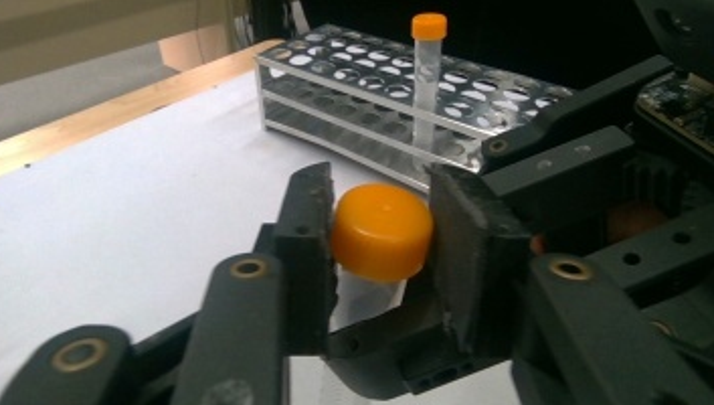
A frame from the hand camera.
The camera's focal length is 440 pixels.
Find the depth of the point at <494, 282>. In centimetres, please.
7.7 cm

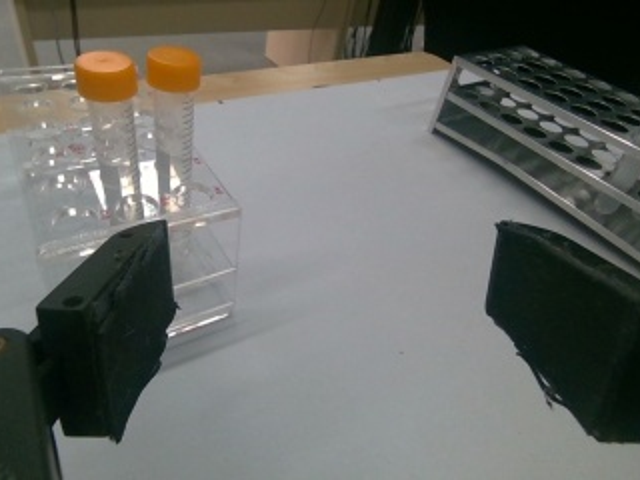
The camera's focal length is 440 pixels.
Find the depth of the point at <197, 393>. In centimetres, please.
19.1 cm

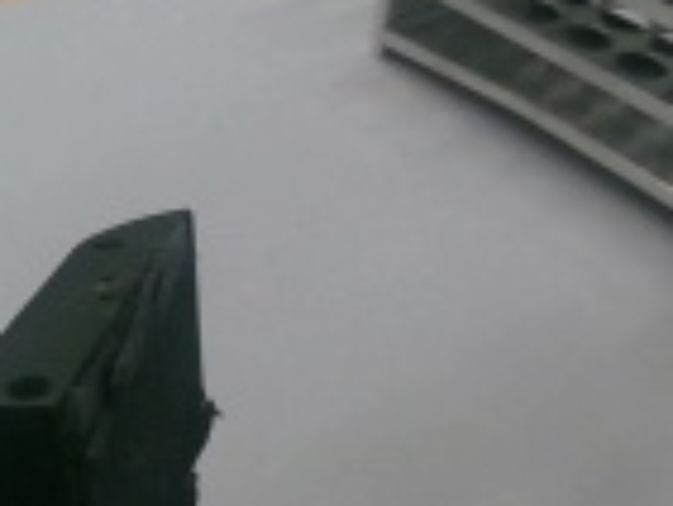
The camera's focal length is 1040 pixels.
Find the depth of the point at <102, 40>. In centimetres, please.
41.1 cm

